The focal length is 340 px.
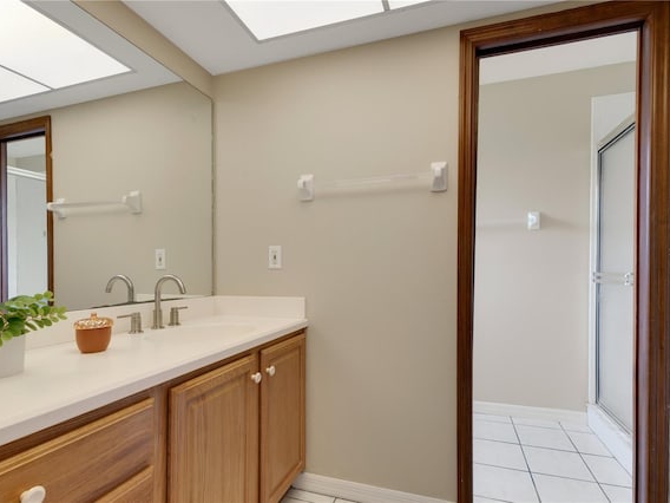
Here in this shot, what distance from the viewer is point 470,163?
1.51 meters

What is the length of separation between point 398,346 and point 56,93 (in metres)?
1.70

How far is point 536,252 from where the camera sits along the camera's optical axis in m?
2.46

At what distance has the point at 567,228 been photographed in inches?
94.5

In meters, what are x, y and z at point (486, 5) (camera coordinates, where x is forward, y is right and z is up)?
(1.41, 0.62, 1.01)

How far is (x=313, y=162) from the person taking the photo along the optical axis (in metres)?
1.76

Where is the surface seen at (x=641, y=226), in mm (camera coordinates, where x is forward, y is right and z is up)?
(1370, 1212, 101)

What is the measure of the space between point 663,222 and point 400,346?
1.12 metres

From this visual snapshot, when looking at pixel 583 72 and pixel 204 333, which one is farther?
pixel 583 72

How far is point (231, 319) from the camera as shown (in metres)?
1.78

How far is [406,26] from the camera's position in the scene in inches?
60.9

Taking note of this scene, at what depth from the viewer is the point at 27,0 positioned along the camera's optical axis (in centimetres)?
115

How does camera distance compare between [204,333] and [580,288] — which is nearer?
[204,333]

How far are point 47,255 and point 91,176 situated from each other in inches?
13.5

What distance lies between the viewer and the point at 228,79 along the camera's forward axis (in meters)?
1.92

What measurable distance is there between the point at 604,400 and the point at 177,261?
278 cm

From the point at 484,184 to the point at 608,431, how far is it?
1746mm

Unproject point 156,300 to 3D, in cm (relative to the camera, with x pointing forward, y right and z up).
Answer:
(157, -81, -22)

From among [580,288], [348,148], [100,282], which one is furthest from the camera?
[580,288]

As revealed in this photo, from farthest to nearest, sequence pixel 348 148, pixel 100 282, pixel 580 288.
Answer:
1. pixel 580 288
2. pixel 348 148
3. pixel 100 282

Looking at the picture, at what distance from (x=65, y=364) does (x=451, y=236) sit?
1447 millimetres

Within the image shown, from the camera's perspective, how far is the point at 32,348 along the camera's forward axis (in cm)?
112

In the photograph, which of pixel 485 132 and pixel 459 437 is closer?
pixel 459 437
